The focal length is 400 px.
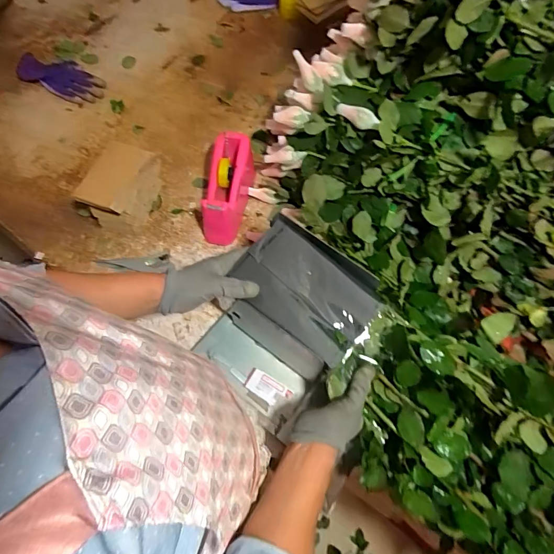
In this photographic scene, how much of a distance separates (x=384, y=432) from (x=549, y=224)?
430 mm

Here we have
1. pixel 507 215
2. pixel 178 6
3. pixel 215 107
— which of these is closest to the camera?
pixel 507 215

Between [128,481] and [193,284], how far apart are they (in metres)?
0.320

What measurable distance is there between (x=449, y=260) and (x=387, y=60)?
37.5 centimetres

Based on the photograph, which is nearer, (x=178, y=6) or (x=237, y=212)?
(x=237, y=212)

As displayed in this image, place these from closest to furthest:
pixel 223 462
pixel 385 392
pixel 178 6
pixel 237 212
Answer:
pixel 223 462 < pixel 385 392 < pixel 237 212 < pixel 178 6

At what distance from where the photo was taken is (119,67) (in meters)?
0.995

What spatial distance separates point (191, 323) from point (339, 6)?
0.767 m

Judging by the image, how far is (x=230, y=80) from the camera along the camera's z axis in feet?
3.233

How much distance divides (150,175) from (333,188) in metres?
0.353

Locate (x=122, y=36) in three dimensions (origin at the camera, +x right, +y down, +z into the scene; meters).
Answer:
(-0.391, -0.609, 1.014)

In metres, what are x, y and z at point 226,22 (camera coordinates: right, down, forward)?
(-0.130, -0.662, 1.040)

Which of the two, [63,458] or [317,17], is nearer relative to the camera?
[63,458]

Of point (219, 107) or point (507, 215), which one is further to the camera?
point (219, 107)

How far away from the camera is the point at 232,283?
0.545 metres

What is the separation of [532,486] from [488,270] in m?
0.363

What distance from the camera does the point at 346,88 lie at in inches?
28.38

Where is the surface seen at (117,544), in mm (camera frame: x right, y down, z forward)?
(-84, 140, 210)

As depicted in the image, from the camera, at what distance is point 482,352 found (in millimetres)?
581

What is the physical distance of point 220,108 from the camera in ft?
3.042

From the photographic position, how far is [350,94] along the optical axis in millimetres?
722

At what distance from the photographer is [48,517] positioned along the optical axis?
180 millimetres

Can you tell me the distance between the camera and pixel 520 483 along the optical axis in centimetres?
49.1
